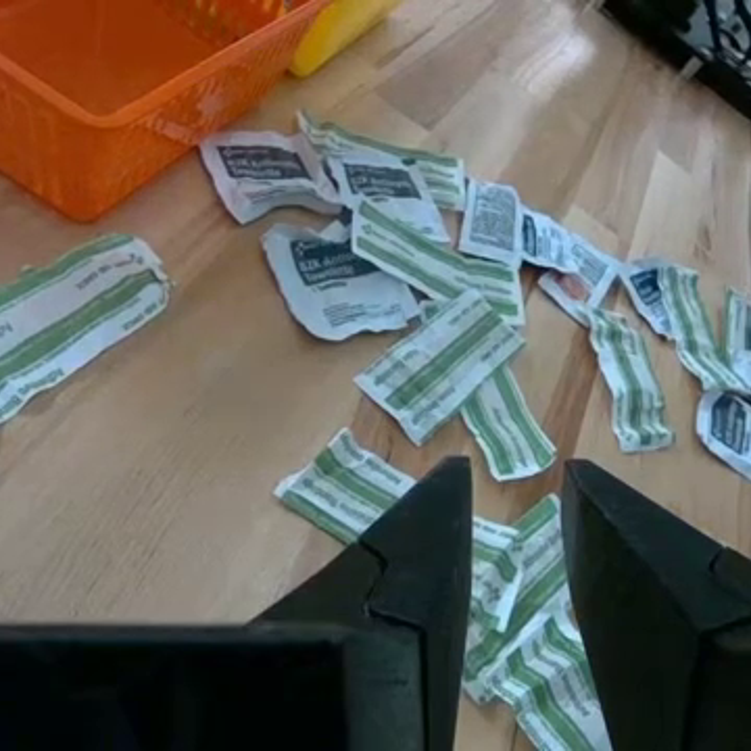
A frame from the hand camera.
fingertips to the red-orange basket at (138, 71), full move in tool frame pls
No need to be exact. 0.14 m to the left; 0.08 m up; 0.21 m forward
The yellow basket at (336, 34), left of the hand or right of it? left
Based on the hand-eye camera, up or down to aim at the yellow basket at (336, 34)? up
